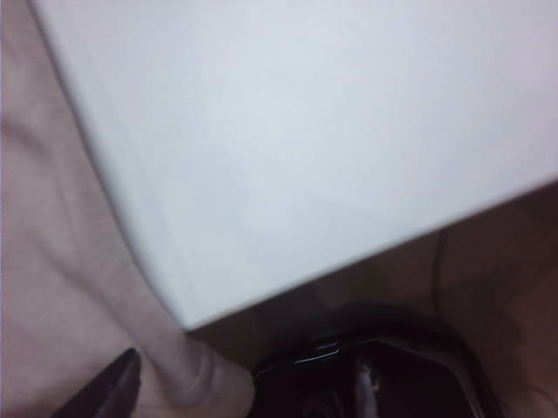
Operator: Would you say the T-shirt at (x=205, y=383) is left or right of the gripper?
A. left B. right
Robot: A
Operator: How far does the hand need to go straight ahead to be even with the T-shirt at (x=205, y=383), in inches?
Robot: 0.4 in
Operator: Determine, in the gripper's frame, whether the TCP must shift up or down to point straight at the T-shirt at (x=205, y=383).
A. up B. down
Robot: B
